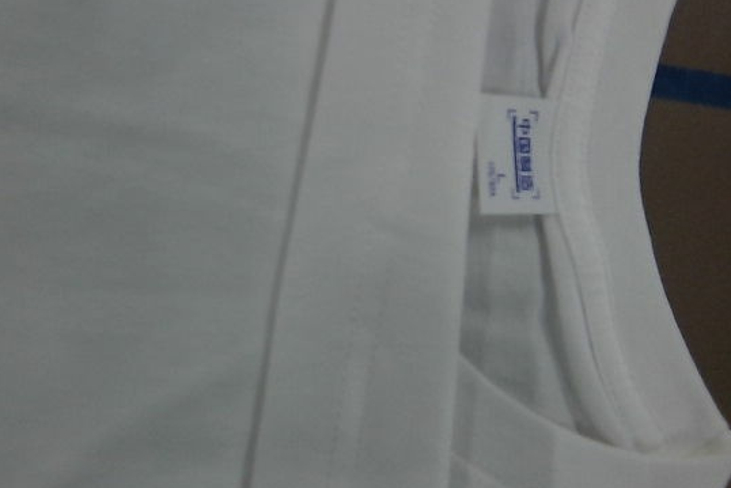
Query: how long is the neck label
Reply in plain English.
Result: At its longest, the neck label measures roughly 3.0 cm.
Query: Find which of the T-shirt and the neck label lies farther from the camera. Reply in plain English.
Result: For the T-shirt versus the neck label, the deeper object is the neck label.
